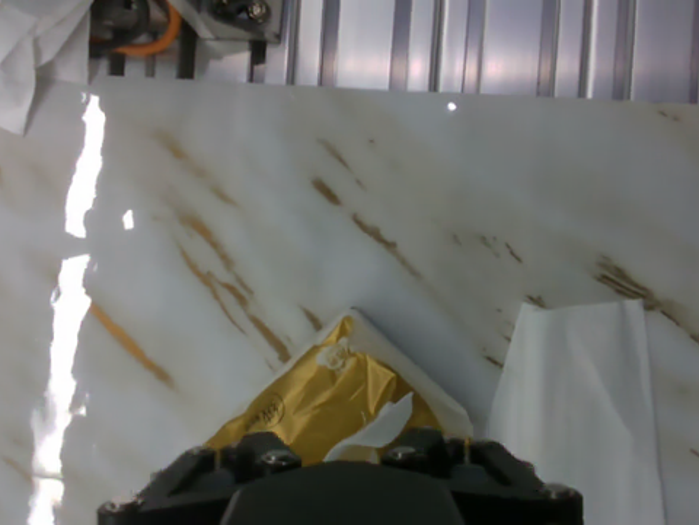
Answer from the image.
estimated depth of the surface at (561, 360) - 345 millimetres.
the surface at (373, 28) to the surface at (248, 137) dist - 92 millimetres.
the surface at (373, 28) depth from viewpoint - 364 millimetres.
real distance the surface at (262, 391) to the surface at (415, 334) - 87 millimetres.
